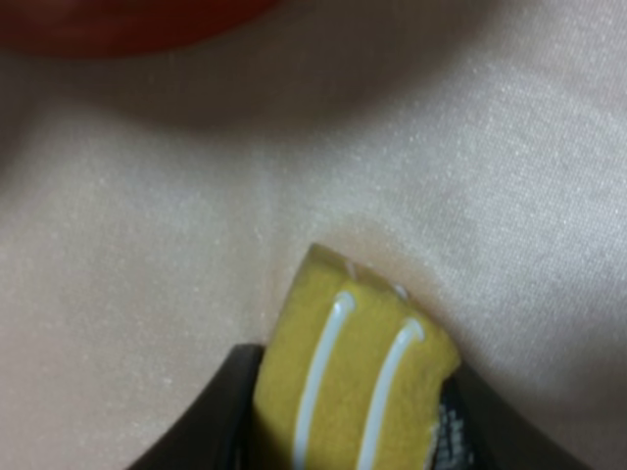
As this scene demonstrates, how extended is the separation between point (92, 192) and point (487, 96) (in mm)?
79

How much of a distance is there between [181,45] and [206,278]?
4.5 cm

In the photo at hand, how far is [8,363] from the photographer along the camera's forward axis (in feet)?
0.399

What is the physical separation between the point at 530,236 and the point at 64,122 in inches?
3.70

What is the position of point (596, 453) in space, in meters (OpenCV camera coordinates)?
(0.056, 0.044, 0.121)

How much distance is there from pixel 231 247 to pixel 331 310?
0.102 ft

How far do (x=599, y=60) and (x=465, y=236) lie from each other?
0.137ft

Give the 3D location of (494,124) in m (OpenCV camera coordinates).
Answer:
(0.035, -0.021, 0.116)

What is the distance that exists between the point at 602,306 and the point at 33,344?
0.372ft

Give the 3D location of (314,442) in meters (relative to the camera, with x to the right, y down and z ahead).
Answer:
(0.000, 0.032, 0.092)

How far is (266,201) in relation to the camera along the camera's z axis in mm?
118

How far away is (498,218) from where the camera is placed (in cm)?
11.8

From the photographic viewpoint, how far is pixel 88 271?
0.120m

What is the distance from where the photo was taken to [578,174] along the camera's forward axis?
11.7 centimetres

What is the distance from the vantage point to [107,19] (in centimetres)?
9.5

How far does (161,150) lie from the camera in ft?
0.386

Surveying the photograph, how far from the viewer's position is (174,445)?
3.19 inches

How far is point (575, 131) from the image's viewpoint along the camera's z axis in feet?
0.381
